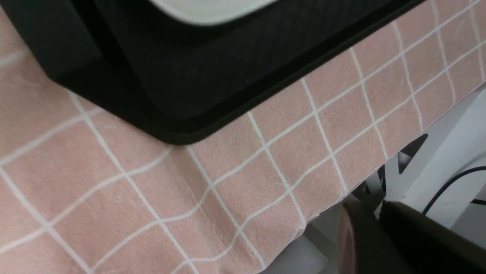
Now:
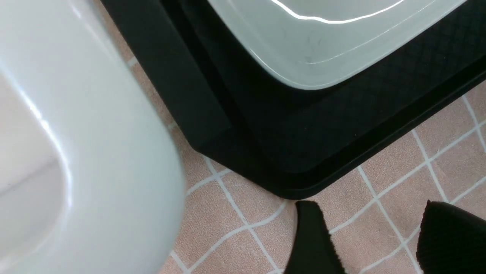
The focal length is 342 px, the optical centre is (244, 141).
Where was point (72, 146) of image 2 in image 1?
out of view
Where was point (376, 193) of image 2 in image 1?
[265, 141]
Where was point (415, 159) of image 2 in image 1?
[304, 109]
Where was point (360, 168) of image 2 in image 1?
[251, 116]
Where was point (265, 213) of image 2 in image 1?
[145, 159]
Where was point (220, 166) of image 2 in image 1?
[88, 104]
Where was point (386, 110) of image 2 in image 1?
[279, 57]
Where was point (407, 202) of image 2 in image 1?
[294, 151]
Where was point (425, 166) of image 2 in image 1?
[312, 117]
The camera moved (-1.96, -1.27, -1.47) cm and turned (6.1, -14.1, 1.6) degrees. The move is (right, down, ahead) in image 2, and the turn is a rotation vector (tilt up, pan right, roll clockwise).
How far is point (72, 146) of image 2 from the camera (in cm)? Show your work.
In image 1: out of view, so can't triangulate
Estimated depth ≈ 18.8 cm
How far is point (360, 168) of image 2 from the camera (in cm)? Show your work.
In image 1: (251, 116)
Lens distortion: small
Corrected for the turn = (251, 116) rotated by (-6.1, 14.1, -1.6) degrees = (337, 151)
Shift in x = 337 - 360 = -23 px
Pixels from centre = 337 - 244 = 93 px
Depth = (focal length · move right - pixels from centre · move ahead) / shift = (342 · (-1.96) - 93 · (-1.47)) / (-23) = (-670.32 - (-136.71)) / (-23) = -533.61 / (-23) = 23.2 cm
